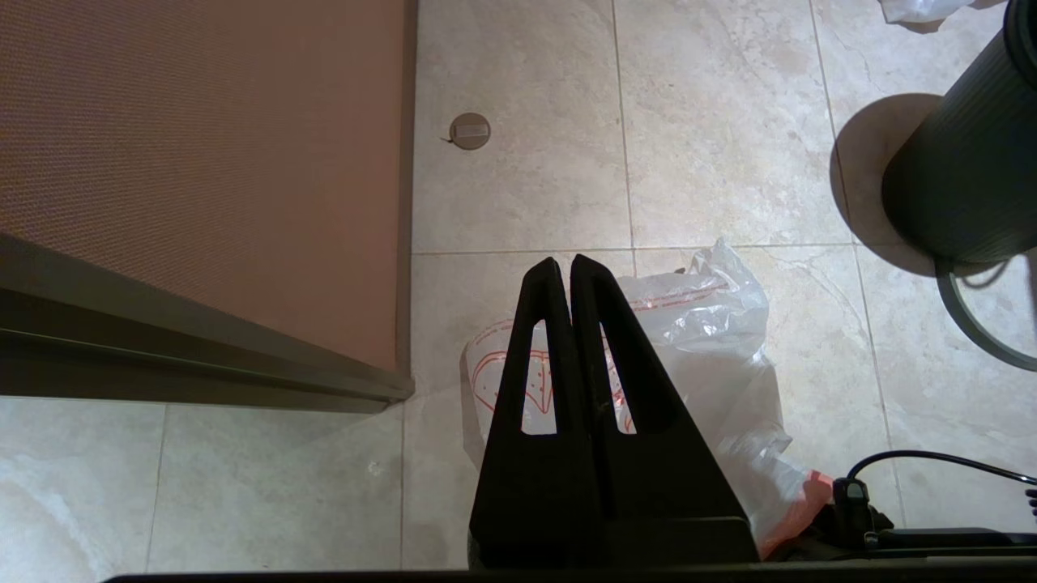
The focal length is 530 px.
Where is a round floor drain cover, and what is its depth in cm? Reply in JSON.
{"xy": [470, 128], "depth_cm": 74.6}
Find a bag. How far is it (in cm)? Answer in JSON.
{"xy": [700, 308], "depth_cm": 57.4}
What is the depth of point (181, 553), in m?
0.598
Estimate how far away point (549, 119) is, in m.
0.752
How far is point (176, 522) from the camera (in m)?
0.607
